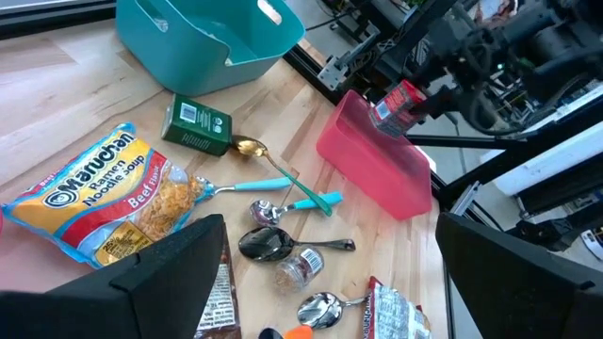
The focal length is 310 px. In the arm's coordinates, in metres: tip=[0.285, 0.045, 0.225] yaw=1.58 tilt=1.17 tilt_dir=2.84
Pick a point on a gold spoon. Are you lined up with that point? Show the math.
Gold spoon: at (250, 146)
Where the gripper would land if lowered vertically: below the picture
Error right in the picture ≈ 0.051 m
Error up in the picture ≈ 0.264 m
Picture right, in the arm's axes = (cos(yaw), sin(yaw)) = (cos(1.58), sin(1.58)) = (-0.009, 1.000)
Picture up, in the arm's axes = (-sin(yaw), cos(yaw)) = (-1.000, -0.009)
Move = error right * picture right + error up * picture up = 0.051 * (-0.009, 1.000) + 0.264 * (-1.000, -0.009) = (-0.264, 0.049) m
Target = tip + move = (0.285, 0.045) + (-0.264, 0.049) = (0.021, 0.094) m
Length of the move = sqrt((-0.264)^2 + 0.049^2) = 0.269 m
Lined up (within 0.02 m)? 0.269 >= 0.02, so no
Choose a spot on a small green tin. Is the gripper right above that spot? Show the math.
Small green tin: at (198, 126)
Where the gripper would land if lowered vertically: below the picture
Error right in the picture ≈ -0.027 m
Error up in the picture ≈ 0.240 m
Picture right, in the arm's axes = (cos(yaw), sin(yaw)) = (cos(1.58), sin(1.58)) = (-0.009, 1.000)
Picture up, in the arm's axes = (-sin(yaw), cos(yaw)) = (-1.000, -0.009)
Move = error right * picture right + error up * picture up = -0.027 * (-0.009, 1.000) + 0.240 * (-1.000, -0.009) = (-0.240, -0.029) m
Target = tip + move = (0.285, 0.045) + (-0.240, -0.029) = (0.045, 0.016) m
Length of the move = sqrt((-0.240)^2 + (-0.029)^2) = 0.242 m
Lined up (within 0.02 m)? 0.242 >= 0.02, so no
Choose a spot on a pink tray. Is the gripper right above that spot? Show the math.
Pink tray: at (359, 156)
Where the gripper would land if lowered vertically: below the picture
Error right in the picture ≈ 0.243 m
Error up in the picture ≈ 0.325 m
Picture right, in the arm's axes = (cos(yaw), sin(yaw)) = (cos(1.58), sin(1.58)) = (-0.009, 1.000)
Picture up, in the arm's axes = (-sin(yaw), cos(yaw)) = (-1.000, -0.009)
Move = error right * picture right + error up * picture up = 0.243 * (-0.009, 1.000) + 0.325 * (-1.000, -0.009) = (-0.327, 0.240) m
Target = tip + move = (0.285, 0.045) + (-0.327, 0.240) = (-0.042, 0.285) m
Length of the move = sqrt((-0.327)^2 + 0.240^2) = 0.406 m
Lined up (within 0.02 m)? 0.406 >= 0.02, so no
